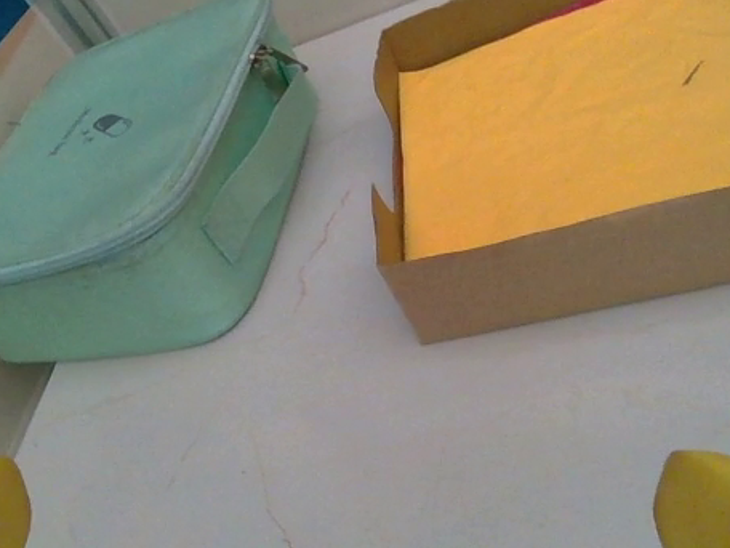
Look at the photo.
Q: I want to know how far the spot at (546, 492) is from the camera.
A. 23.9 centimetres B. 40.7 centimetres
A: A
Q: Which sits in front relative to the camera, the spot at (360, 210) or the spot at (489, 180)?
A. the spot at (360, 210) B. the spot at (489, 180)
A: B
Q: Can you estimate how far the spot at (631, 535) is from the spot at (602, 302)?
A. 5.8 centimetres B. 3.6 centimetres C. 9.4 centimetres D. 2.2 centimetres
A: C
